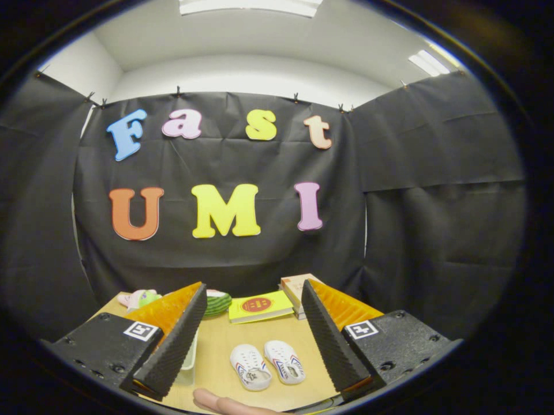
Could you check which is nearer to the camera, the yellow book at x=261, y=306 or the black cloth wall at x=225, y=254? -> The yellow book
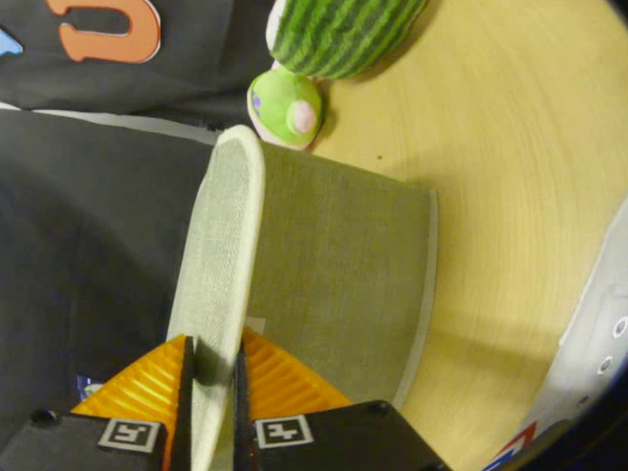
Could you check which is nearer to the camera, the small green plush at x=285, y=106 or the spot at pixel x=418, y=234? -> The spot at pixel x=418, y=234
